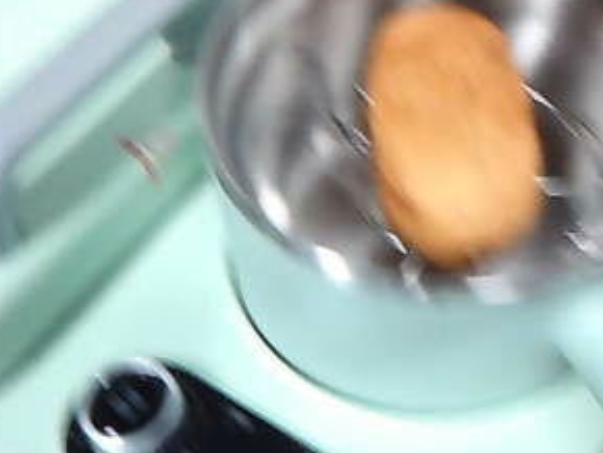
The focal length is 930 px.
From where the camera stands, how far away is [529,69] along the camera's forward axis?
0.33 metres

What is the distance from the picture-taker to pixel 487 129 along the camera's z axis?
0.28 m

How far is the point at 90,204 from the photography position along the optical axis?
0.33m

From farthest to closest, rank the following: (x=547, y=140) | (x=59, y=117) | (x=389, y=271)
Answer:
(x=547, y=140) → (x=59, y=117) → (x=389, y=271)

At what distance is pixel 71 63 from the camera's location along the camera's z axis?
312 mm

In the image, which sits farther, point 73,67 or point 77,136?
point 77,136

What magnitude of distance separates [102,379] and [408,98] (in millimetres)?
132

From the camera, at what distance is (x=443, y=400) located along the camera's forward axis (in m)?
0.30

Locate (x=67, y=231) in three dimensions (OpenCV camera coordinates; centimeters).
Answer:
(-8.0, 0.2, 32.3)

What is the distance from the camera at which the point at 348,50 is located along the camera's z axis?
33.2cm

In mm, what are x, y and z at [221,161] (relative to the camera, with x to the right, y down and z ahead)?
(-23, -19, 271)

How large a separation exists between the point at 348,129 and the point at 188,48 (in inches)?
2.78

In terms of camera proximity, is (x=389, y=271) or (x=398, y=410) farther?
(x=398, y=410)

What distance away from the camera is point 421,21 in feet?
1.02

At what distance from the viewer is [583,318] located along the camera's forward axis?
260 millimetres

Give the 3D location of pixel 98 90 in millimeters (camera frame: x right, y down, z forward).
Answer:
(-67, -45, 315)

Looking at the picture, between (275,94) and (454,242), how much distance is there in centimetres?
8.6

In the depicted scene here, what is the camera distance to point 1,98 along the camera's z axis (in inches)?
11.99

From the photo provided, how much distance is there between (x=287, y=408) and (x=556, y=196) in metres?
0.11

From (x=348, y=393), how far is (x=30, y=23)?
19.3 cm

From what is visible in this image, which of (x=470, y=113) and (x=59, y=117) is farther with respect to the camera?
(x=59, y=117)

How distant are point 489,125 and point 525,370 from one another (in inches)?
2.99

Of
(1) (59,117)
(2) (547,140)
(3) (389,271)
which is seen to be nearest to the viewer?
(3) (389,271)
